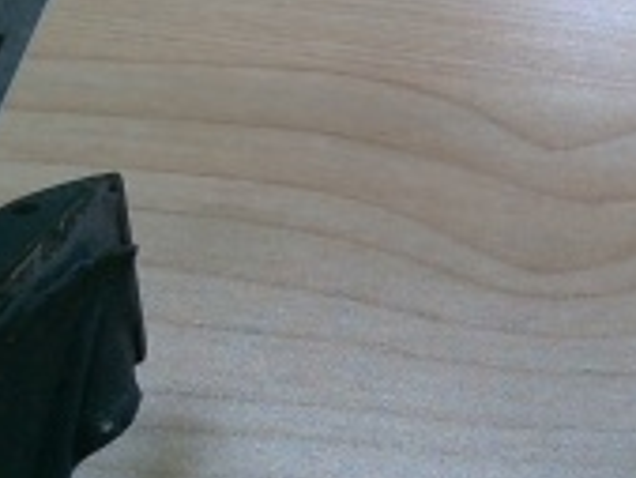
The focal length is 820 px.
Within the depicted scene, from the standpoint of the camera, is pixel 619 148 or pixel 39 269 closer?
pixel 39 269

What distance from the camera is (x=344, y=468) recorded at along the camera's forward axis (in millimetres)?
107

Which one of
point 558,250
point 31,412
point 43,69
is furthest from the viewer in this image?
point 43,69

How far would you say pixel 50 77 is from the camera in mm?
142

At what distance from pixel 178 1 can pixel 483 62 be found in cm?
5.6

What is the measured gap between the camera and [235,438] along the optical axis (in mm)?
110

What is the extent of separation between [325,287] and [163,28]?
5.9 centimetres

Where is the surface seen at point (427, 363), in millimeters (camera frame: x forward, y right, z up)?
(114, 15, -17)

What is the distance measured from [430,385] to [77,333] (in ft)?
0.166

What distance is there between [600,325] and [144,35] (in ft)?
0.299

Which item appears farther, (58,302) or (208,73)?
(208,73)

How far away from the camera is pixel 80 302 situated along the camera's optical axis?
0.264ft

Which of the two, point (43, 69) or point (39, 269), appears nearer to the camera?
point (39, 269)

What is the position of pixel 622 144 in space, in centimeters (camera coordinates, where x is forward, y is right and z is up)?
(13.4, 5.3, 1.6)

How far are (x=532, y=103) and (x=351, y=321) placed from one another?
0.053 metres

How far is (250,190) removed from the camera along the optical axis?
5.11 inches

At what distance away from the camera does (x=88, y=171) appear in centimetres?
13.2

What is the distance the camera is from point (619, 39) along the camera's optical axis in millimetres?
148

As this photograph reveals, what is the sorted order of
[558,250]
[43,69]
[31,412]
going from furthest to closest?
1. [43,69]
2. [558,250]
3. [31,412]

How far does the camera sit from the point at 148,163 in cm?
13.3

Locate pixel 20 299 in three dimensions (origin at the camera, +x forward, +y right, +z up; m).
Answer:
(0.074, -0.024, -0.005)

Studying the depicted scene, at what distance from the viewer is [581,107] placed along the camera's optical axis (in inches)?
5.46

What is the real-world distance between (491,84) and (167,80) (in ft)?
0.182
